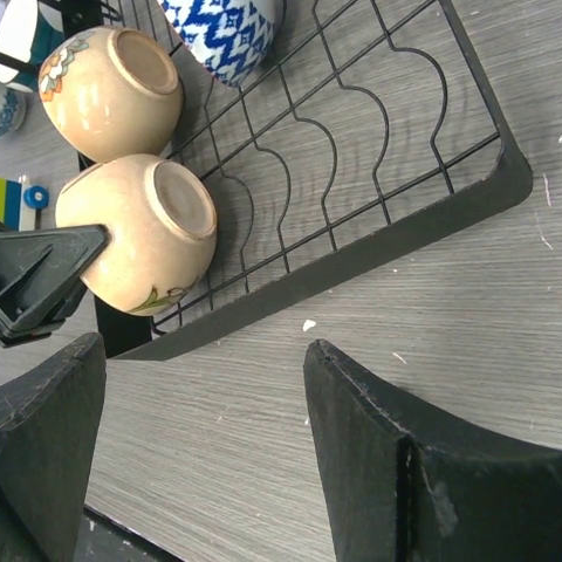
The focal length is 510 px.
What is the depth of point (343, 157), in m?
0.317
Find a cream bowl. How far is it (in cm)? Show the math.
Location: (151, 234)
Endpoints: (111, 162), (176, 302)
Apparent size = √((176 − 111)² + (302 − 162)²) = 154 px
True size ≈ 10.1 cm
Depth = focal length × true size / apparent size = 510 × 10.1 / 154 = 33.4 cm
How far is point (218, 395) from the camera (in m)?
0.387
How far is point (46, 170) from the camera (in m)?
0.624
